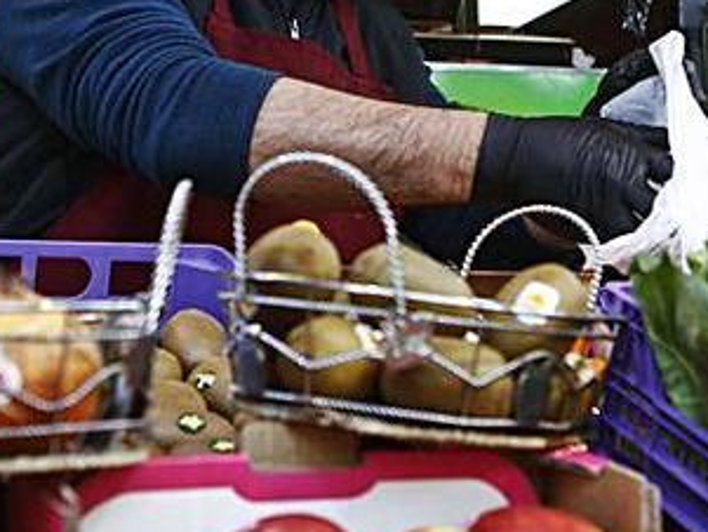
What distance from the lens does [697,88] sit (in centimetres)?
350

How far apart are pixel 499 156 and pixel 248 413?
81 cm

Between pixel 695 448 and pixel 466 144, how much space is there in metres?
0.71

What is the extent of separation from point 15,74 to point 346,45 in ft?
2.36

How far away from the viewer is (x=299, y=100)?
209 cm

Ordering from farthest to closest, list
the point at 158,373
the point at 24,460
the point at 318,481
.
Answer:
the point at 158,373, the point at 318,481, the point at 24,460

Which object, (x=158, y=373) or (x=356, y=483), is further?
(x=158, y=373)

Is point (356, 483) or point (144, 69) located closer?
point (356, 483)

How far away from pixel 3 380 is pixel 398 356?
0.34m

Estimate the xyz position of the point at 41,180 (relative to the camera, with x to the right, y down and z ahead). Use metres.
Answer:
(-0.50, -0.14, 2.52)

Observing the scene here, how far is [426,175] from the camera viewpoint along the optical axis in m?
2.12

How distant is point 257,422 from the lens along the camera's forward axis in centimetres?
137

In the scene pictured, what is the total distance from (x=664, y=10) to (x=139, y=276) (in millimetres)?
1796

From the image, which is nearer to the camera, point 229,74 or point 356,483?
point 356,483

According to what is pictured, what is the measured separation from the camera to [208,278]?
2.22 metres

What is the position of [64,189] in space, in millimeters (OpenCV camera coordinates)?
(-458, -121, 2516)

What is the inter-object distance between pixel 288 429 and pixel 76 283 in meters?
1.03

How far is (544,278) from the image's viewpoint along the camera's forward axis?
145cm

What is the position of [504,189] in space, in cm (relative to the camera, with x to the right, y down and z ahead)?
(20, -10, 210)

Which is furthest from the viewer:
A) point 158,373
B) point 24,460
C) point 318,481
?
point 158,373

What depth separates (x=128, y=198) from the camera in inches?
96.7

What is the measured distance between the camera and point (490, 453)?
1.46 m

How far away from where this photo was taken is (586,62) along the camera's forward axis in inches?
159
